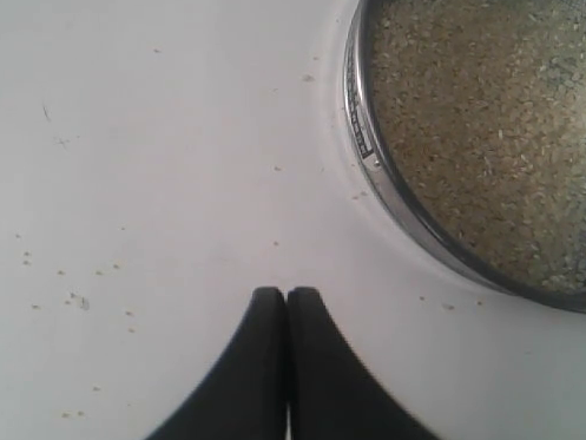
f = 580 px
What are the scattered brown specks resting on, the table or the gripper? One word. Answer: Table
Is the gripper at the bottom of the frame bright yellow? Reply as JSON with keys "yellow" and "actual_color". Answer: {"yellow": false, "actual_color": "black"}
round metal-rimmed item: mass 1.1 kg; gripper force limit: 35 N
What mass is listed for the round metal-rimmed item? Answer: 1.1 kg
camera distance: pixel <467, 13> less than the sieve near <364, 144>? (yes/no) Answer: No
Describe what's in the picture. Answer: A dark gripper points at a white surface scattered with small brown specks, with a round metal-rimmed sieve or pan holding brownish granular material at the upper right.
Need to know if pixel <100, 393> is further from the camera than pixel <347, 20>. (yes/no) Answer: No
